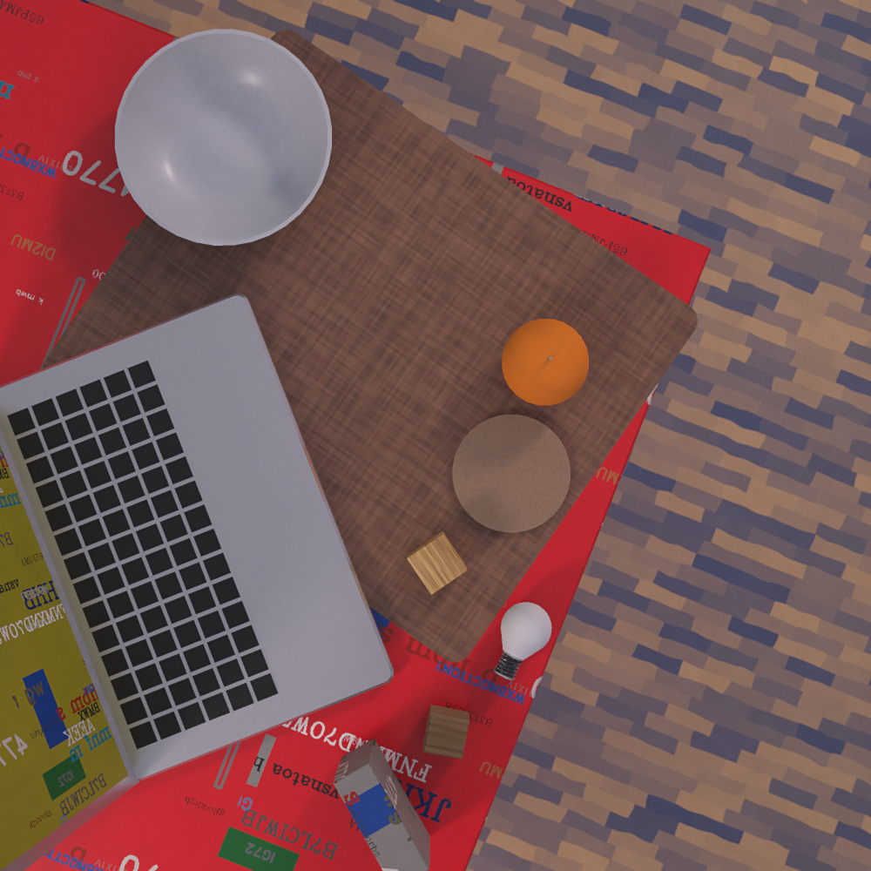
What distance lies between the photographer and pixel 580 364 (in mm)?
821

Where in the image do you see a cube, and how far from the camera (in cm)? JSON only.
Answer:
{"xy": [436, 563], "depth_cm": 83.7}

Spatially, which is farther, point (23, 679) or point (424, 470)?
point (424, 470)

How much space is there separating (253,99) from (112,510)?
0.323m

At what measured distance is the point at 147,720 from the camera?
2.804ft

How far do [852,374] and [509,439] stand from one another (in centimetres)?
103.7

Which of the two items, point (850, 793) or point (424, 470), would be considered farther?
point (850, 793)

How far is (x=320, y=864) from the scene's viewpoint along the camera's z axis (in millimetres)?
865

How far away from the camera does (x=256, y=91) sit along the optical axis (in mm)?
866

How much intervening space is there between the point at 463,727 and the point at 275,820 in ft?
0.527

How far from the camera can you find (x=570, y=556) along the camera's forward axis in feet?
2.850

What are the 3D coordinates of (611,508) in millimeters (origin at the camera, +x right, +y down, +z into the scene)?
(262, 108, 1728)

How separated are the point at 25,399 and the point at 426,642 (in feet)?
1.136

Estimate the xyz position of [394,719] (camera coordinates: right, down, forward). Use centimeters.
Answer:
(-3.1, 21.2, 86.7)

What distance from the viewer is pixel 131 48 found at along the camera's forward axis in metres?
0.875

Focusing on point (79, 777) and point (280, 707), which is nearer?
point (79, 777)

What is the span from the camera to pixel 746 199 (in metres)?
1.735

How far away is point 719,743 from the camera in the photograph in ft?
5.650

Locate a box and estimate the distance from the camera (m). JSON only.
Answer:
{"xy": [382, 810], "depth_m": 0.795}
